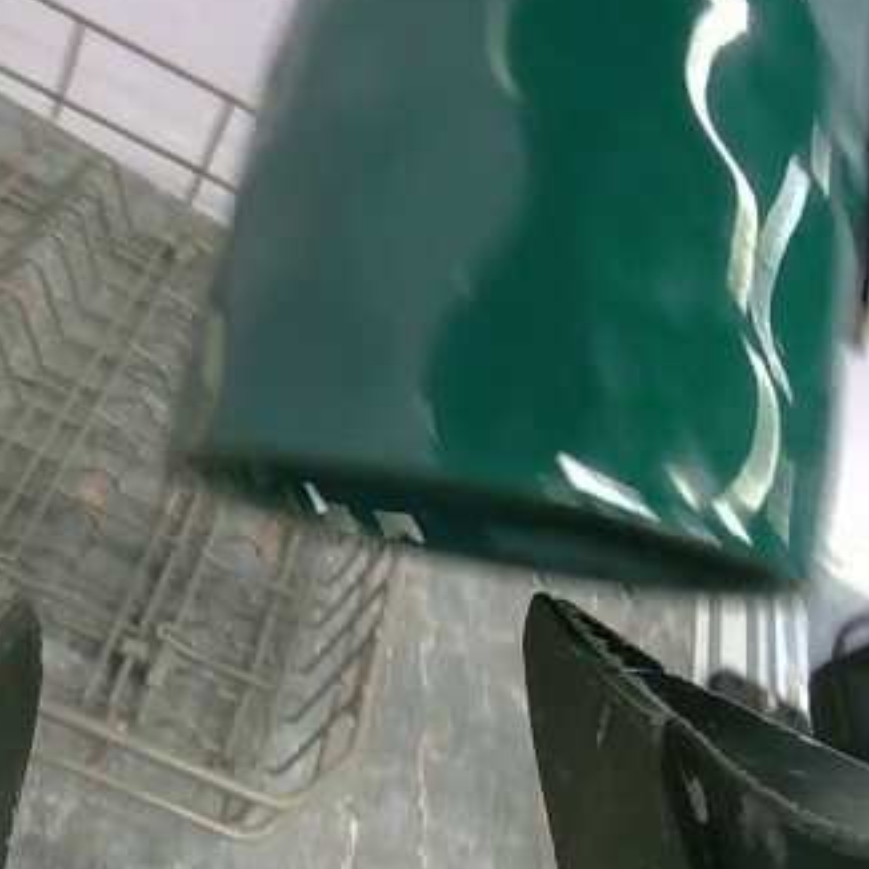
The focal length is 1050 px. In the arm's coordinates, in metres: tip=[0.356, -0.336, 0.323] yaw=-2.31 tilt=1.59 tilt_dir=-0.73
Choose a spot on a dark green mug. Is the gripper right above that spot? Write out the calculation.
Dark green mug: at (523, 321)
Where the gripper would land: (280, 627)
Error right in the image ≈ 0.004 m
Error up in the image ≈ 0.001 m
Image right, in the arm's axes = (cos(yaw), sin(yaw)) = (cos(-2.31), sin(-2.31)) = (-0.674, -0.739)
Image up, in the arm's axes = (-sin(yaw), cos(yaw)) = (0.739, -0.674)
Move = error right × image right + error up × image up = 0.004 × (-0.674, -0.739) + 0.001 × (0.739, -0.674) = (-0.002, -0.004) m
Goal = tip + move = (0.356, -0.336) + (-0.002, -0.004) = (0.354, -0.340) m
Length of the move = √((-0.002)² + (-0.004)²) = 0.004 m
Lined up (within 0.02 m)? 0.004 < 0.02, so yes
